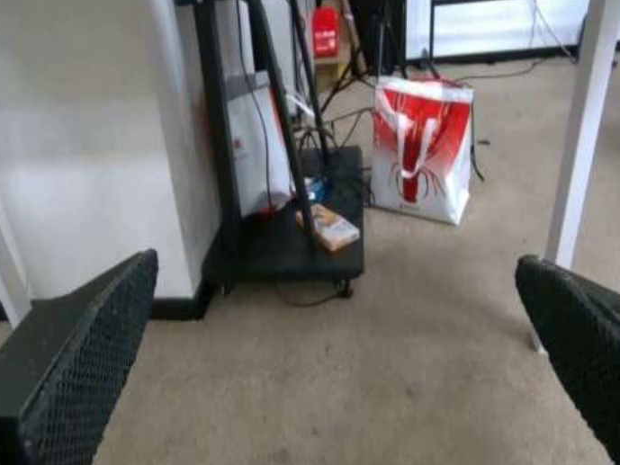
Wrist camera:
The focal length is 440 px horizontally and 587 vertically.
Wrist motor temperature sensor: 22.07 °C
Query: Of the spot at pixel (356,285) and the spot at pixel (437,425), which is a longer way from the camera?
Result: spot at pixel (356,285)
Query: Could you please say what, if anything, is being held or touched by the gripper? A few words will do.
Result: Nothing at all
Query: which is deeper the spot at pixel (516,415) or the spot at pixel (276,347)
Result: spot at pixel (276,347)
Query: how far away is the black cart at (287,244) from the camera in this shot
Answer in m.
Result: 1.151
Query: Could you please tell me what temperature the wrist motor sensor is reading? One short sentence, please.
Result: The wrist motor temperature sensor reads 22.07 °C.
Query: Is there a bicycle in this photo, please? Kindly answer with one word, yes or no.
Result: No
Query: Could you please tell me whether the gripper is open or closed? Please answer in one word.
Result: Open
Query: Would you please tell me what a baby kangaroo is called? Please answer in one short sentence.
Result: A baby kangaroo is called a joey.
